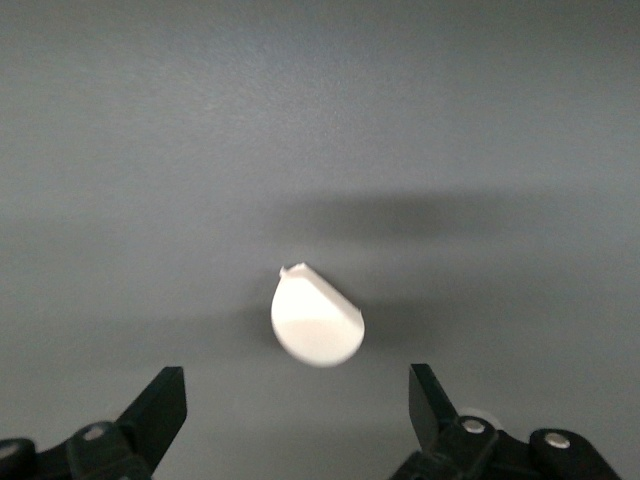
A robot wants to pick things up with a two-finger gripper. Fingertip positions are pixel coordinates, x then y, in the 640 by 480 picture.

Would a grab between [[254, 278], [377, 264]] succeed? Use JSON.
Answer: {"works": false, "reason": "slips"}

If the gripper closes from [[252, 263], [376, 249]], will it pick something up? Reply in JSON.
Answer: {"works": false, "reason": "slips"}

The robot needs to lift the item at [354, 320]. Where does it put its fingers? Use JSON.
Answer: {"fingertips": [[257, 280], [369, 341]]}

